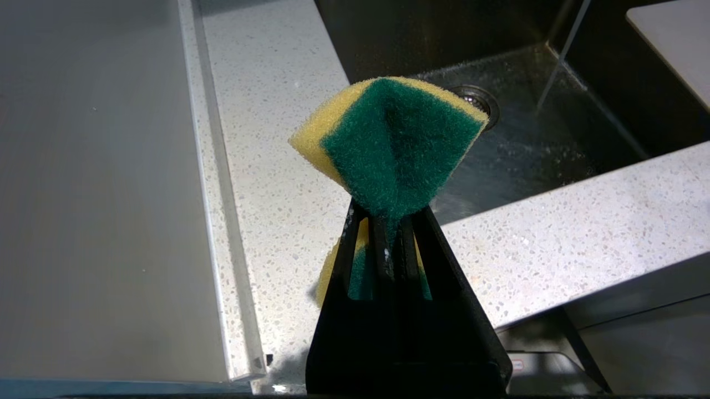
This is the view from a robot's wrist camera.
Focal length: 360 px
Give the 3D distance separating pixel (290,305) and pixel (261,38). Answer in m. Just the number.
0.350

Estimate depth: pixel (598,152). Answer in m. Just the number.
0.621

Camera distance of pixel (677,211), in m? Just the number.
0.332

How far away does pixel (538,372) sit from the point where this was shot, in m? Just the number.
0.852

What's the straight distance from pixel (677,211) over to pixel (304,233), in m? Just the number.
0.348

